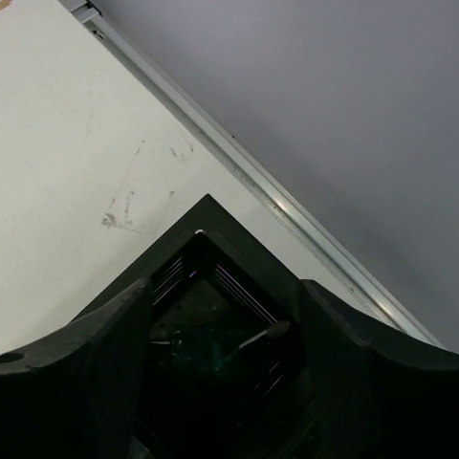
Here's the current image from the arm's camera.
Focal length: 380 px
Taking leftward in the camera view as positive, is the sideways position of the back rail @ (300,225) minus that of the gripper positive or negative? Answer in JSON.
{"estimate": "negative"}
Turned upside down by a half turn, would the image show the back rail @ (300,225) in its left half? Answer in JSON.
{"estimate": "yes"}
